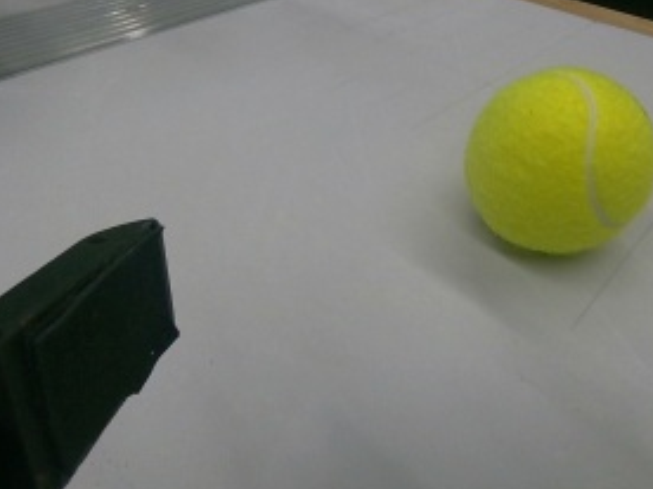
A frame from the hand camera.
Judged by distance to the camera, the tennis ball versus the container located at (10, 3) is closer.
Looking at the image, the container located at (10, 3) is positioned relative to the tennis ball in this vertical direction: up.
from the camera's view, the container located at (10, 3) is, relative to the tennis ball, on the left.
